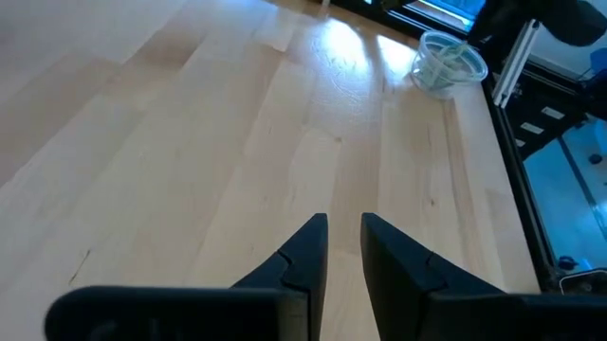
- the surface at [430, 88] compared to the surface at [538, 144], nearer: The surface at [430, 88]
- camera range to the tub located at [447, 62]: 45.2 centimeters
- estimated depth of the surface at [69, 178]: 23.0 centimeters
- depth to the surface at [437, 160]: 37.9 centimeters
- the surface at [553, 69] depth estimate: 58.0 centimeters
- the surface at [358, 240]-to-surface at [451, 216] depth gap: 5.3 centimeters
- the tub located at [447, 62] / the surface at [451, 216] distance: 24.9 centimeters
